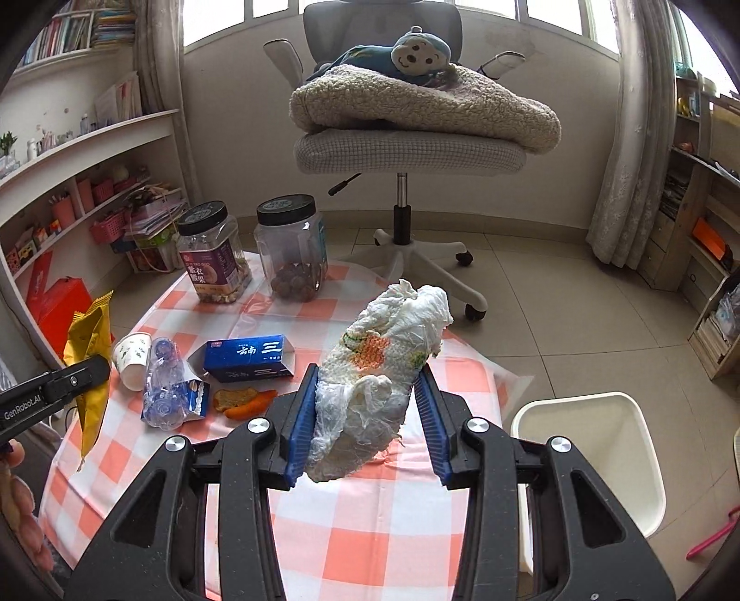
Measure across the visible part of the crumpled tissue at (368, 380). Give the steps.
Actual size ≈ 3.7 cm
Edge pixels: (325, 359), (409, 401)
Apparent size = √((409 - 325)² + (401 - 359)²) = 94 px
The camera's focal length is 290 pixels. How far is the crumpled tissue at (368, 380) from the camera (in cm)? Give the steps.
Depth = focal length × actual size / apparent size = 290 × 3.7 / 94 = 11.4 cm
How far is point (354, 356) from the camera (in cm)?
10.9
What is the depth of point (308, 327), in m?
0.422
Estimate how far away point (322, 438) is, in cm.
9.2
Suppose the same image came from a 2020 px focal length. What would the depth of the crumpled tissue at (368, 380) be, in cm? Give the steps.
Depth = focal length × actual size / apparent size = 2020 × 3.7 / 94 = 79.5 cm
